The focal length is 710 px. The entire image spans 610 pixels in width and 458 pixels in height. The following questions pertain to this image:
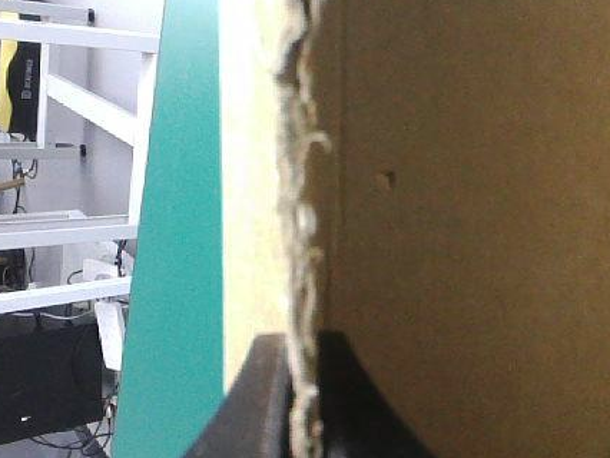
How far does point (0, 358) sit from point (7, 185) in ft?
5.132

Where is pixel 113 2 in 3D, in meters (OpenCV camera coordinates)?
(-0.792, -0.943, 2.898)

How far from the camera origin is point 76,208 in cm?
337.0

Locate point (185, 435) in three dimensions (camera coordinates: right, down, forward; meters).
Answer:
(-0.097, 0.167, 0.582)

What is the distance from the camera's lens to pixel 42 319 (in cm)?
257.0

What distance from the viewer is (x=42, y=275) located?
344.5 centimetres

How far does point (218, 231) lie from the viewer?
20.08 inches

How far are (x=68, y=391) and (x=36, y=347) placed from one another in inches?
8.31

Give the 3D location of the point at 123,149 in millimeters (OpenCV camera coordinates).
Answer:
(-730, -321, 2836)

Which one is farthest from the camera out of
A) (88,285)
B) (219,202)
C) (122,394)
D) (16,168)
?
(16,168)

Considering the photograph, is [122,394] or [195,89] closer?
[195,89]

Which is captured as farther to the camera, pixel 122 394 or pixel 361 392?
pixel 122 394

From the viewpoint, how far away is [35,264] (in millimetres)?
3523

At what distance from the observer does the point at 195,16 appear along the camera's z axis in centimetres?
50.9

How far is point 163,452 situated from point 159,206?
8.43 inches

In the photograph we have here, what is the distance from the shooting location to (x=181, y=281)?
1.851 ft

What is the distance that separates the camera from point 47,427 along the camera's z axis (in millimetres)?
2545

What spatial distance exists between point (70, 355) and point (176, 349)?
7.009 feet

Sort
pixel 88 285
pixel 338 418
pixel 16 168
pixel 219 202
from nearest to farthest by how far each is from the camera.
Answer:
1. pixel 338 418
2. pixel 219 202
3. pixel 88 285
4. pixel 16 168

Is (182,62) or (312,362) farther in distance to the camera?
(182,62)

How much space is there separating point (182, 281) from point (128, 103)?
7.683 feet

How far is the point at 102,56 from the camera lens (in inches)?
115.64

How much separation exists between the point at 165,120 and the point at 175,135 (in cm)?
2.1
